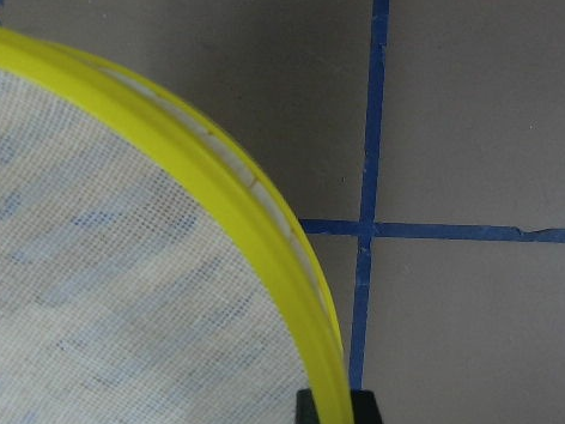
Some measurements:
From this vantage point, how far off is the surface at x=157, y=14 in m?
Roughly 0.345 metres
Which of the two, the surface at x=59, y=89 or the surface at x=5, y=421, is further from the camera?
The surface at x=5, y=421
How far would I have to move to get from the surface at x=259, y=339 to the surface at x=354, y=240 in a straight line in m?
Roughly 0.231 metres
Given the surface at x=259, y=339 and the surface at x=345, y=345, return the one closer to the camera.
The surface at x=259, y=339
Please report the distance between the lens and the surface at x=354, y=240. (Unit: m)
Roughly 0.373 metres
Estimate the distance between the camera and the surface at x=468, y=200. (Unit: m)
Roughly 0.366 metres
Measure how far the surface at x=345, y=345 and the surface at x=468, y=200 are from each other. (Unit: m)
Roughly 0.130 metres
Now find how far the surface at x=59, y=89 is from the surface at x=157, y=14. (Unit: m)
Roughly 0.259 metres
